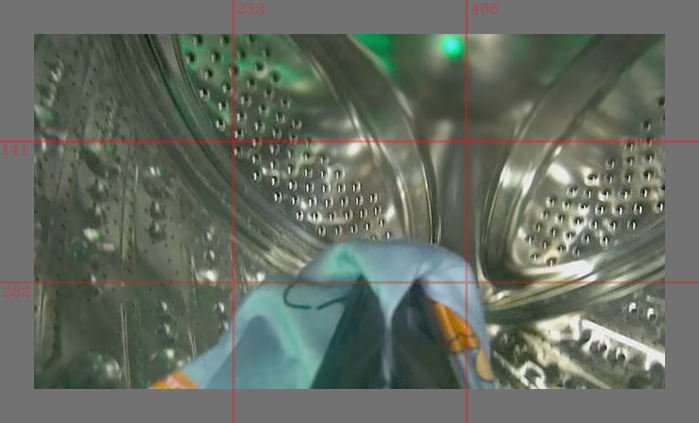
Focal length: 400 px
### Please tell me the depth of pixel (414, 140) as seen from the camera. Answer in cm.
32.2 cm.

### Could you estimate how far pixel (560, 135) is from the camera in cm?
27.8 cm.

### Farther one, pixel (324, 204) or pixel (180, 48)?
Pixel (324, 204).

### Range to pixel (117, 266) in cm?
29.2 cm.

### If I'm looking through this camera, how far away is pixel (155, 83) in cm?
33.5 cm.

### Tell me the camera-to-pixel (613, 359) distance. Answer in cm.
29.2 cm.

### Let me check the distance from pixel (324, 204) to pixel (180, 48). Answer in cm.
17.8 cm.

